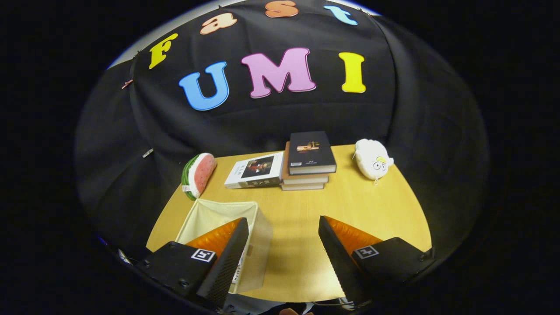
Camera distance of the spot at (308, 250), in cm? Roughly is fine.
34 centimetres
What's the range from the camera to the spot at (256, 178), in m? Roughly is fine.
0.56 metres
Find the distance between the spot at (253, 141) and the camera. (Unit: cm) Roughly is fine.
89 centimetres
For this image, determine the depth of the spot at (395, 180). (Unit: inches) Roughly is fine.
19 inches
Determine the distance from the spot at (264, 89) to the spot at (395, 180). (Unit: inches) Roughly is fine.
32 inches
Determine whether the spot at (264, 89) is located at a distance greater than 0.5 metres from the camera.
yes
